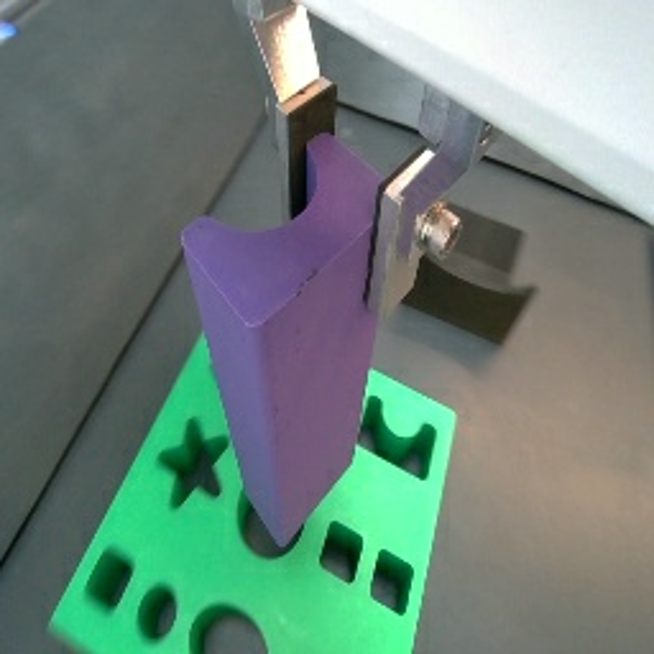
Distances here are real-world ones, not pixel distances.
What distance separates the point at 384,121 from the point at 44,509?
0.543m

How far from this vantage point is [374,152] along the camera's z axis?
56.0cm

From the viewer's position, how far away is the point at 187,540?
0.288 m

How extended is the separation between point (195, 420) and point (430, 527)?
197 millimetres

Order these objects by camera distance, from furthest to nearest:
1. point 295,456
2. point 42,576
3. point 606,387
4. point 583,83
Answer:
point 606,387 > point 42,576 > point 295,456 > point 583,83

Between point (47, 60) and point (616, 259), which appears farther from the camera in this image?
point (616, 259)

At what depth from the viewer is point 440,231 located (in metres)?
0.114

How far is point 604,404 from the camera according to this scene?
40.9 centimetres

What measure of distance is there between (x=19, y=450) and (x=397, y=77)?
608 mm

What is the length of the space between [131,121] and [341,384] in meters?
0.374

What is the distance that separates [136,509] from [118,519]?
13 mm

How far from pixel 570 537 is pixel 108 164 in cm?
50.9

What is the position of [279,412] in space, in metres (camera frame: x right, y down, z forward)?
(-0.014, 0.022, 0.142)

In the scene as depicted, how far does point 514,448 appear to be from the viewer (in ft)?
1.262

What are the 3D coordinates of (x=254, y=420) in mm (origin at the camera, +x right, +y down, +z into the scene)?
(-24, 25, 148)

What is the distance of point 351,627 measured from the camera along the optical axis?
271 mm

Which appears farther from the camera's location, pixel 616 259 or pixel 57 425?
pixel 616 259

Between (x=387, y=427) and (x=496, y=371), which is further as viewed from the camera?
(x=496, y=371)

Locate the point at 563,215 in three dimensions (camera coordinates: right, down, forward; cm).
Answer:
(32.3, -11.3, 52.6)

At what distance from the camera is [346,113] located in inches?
23.41

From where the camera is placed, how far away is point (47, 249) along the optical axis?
34.3 cm

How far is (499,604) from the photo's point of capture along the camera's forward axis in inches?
12.86

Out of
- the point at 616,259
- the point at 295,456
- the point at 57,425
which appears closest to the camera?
the point at 295,456
